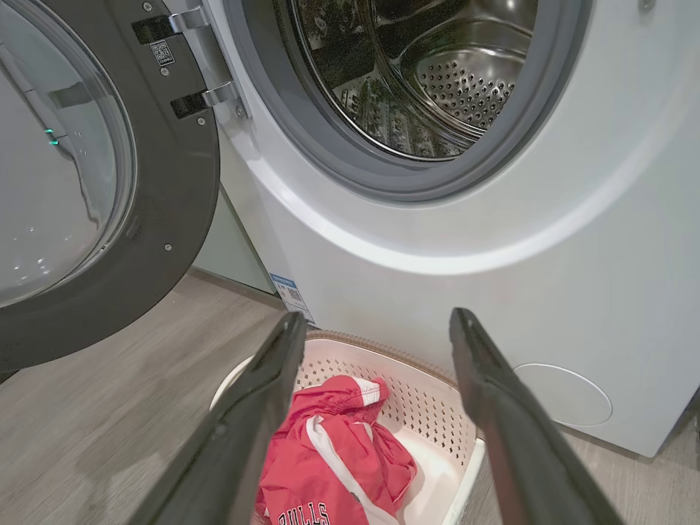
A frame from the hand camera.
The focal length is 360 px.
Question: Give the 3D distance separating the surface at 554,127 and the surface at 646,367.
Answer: 23.4 cm

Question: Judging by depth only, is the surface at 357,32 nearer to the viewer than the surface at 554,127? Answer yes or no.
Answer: no

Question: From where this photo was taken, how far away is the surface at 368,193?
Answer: 40.6 cm

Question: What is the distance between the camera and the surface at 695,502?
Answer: 34.8 cm

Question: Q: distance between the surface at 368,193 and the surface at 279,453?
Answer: 31.5 cm

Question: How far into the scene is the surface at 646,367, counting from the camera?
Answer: 30.1 cm

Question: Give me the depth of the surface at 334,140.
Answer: 42.5 cm

